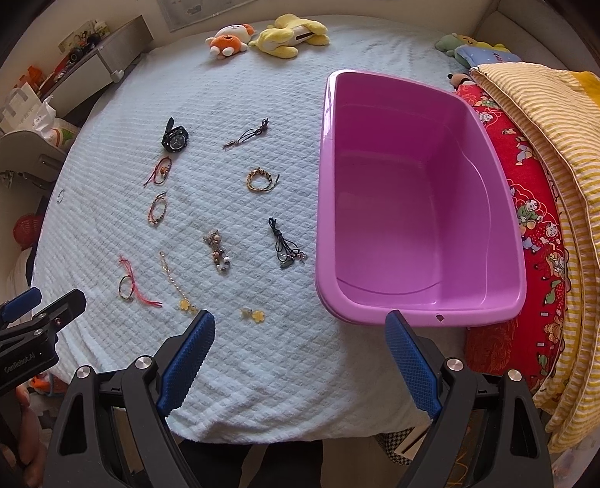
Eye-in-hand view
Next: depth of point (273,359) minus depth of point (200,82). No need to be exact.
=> -234 mm
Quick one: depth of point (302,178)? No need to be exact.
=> 441 mm
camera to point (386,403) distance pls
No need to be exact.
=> 305 mm
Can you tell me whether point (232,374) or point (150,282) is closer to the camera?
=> point (232,374)
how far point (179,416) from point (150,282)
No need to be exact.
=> 263 mm
